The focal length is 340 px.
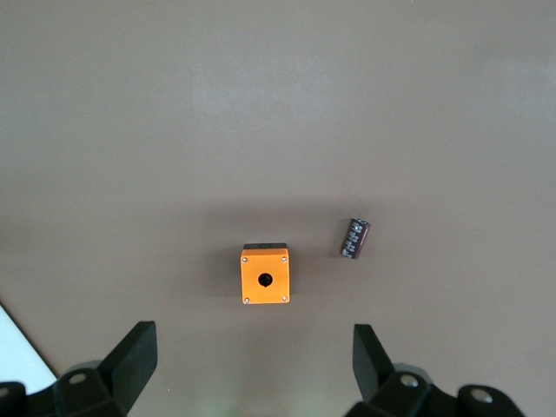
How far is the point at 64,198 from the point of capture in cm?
53.1

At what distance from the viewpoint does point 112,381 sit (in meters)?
0.113

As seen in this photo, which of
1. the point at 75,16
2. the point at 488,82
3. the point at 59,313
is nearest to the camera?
the point at 75,16

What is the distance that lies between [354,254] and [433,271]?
15.5 cm

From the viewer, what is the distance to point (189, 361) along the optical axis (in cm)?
59.7

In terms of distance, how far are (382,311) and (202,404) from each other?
1.219ft

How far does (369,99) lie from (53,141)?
19.34 inches

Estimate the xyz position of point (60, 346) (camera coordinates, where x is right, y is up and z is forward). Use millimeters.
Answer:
(-385, -239, 583)

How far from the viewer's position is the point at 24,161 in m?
0.518

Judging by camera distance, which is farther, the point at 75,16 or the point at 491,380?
the point at 491,380

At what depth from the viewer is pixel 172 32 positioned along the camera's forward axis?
19.19 inches

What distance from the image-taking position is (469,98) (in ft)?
1.704

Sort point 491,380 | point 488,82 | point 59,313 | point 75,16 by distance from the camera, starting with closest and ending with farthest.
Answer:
point 75,16 < point 488,82 < point 59,313 < point 491,380

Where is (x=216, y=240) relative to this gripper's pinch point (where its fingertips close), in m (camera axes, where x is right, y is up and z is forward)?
(-0.093, 0.010, 0.390)

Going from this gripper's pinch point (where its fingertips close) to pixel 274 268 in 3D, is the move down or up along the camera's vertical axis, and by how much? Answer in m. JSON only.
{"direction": "down", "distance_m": 0.029}

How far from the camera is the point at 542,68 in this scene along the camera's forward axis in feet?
1.685

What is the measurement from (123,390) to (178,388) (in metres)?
0.570

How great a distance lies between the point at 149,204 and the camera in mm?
538

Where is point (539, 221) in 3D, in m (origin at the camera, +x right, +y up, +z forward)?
(0.439, -0.019, 0.564)

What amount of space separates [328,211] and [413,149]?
0.543 ft

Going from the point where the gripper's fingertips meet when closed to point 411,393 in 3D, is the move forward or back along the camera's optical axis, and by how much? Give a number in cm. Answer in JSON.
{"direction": "back", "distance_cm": 6.5}

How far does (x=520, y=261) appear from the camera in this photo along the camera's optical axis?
578 mm

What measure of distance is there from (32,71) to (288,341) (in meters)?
0.591

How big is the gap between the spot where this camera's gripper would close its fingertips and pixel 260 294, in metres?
0.356

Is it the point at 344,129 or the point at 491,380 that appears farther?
the point at 491,380

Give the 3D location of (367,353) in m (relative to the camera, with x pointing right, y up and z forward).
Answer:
(0.032, -0.052, 0.122)
